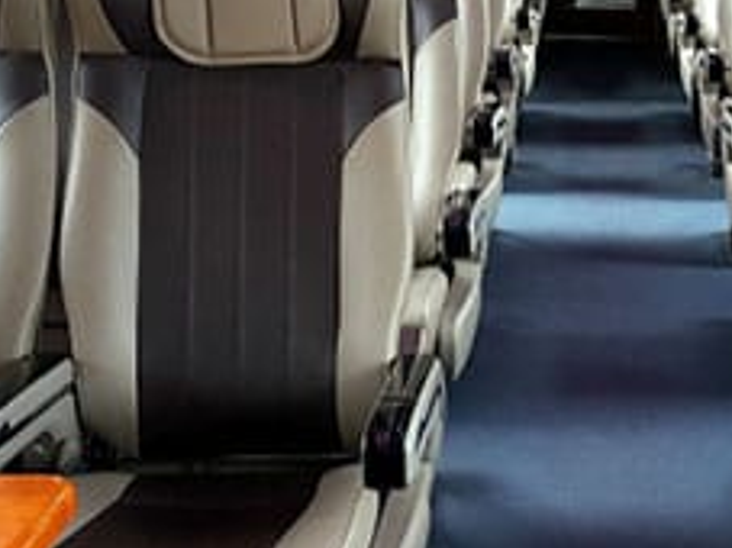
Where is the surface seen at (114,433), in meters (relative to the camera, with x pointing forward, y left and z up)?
(2.37, 0.38, -0.25)

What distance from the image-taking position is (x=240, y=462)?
2393 millimetres

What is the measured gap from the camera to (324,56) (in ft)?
7.63

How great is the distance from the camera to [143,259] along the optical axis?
2340 mm

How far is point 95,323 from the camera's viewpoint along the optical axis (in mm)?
2356

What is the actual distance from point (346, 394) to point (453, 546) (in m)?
0.88

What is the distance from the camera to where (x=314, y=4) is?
229cm

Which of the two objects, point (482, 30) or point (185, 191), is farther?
point (482, 30)

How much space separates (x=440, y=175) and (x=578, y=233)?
190cm

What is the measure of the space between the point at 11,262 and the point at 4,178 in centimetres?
13

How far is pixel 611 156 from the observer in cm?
626

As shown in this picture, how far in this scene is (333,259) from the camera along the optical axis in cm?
229

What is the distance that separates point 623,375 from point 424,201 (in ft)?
3.21

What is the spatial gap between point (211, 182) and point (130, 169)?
126 millimetres

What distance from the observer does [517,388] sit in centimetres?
385

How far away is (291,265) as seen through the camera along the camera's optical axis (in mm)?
2307

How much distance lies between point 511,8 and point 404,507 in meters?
4.03

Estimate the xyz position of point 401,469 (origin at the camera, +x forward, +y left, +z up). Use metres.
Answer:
(1.99, -0.05, -0.26)

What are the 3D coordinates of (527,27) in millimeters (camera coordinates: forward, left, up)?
(6440, -733, 1135)
